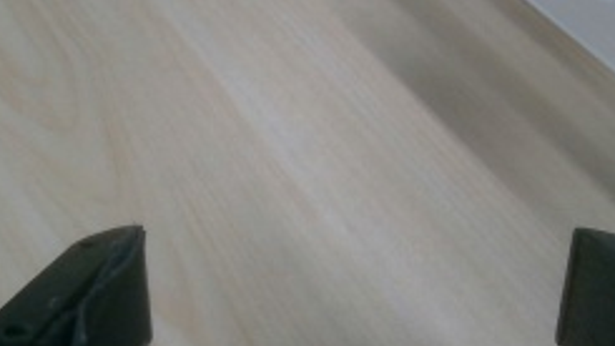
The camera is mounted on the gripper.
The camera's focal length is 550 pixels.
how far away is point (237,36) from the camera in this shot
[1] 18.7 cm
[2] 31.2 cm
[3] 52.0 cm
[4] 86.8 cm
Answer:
1
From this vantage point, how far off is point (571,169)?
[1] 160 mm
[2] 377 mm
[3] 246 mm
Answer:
1
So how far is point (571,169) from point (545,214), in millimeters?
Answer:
18 mm
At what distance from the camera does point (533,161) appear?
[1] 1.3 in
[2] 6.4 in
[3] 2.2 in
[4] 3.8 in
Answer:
2
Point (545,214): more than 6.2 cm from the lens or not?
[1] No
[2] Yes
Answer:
2
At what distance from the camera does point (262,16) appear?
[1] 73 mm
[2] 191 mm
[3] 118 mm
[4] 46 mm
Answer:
2
